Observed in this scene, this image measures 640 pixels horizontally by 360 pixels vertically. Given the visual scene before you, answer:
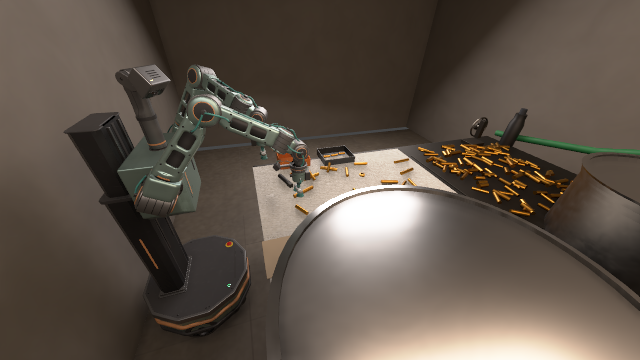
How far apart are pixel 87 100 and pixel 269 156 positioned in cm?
201.7

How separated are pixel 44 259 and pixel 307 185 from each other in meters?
1.071

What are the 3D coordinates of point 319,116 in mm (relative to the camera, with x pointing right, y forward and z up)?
(-8, 3577, 1010)

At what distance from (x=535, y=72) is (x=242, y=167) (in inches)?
131.27

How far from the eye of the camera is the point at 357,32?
3.086 metres

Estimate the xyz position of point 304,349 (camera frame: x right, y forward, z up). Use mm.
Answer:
(-29, 420, -317)

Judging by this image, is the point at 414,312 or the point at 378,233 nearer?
the point at 414,312

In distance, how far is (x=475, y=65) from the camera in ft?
9.265

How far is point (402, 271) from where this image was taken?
0.563 m

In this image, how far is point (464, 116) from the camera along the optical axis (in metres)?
3.069

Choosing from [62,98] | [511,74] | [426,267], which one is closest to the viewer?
[426,267]

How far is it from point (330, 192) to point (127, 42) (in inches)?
75.21

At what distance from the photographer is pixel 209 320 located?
1.204 m

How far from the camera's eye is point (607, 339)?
0.450m

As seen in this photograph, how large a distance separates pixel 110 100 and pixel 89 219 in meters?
0.756

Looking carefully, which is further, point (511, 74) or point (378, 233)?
point (511, 74)

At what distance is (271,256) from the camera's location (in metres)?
0.896

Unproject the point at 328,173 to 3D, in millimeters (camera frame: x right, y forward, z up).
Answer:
(54, 1428, 41)

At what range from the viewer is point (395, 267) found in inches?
22.53

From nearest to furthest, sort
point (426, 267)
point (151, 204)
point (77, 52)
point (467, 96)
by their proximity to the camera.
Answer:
point (426, 267) → point (151, 204) → point (77, 52) → point (467, 96)

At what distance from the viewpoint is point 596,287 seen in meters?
0.544

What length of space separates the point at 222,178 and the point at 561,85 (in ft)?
11.609

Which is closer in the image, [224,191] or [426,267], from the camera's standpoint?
[426,267]
